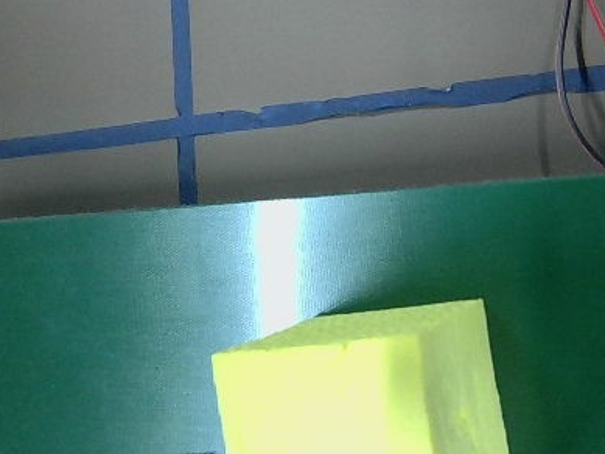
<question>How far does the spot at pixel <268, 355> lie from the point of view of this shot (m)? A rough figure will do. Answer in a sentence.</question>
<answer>The distance from the camera to the spot at pixel <268, 355> is 0.17 meters.</answer>
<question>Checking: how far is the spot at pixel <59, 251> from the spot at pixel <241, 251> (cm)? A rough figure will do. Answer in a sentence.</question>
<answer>In the real scene, the spot at pixel <59, 251> and the spot at pixel <241, 251> are separated by 8 centimeters, point to point.</answer>
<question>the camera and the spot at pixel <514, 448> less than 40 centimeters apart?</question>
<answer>yes</answer>
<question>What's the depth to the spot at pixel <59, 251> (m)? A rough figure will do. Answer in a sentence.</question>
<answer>From the viewpoint of this photo, the spot at pixel <59, 251> is 0.29 meters away.</answer>
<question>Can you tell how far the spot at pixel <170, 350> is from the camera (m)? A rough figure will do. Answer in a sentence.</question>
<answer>The spot at pixel <170, 350> appears at a camera distance of 0.27 meters.</answer>
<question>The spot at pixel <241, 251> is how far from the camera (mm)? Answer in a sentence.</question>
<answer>The spot at pixel <241, 251> lies at roughly 256 millimeters from the camera.</answer>
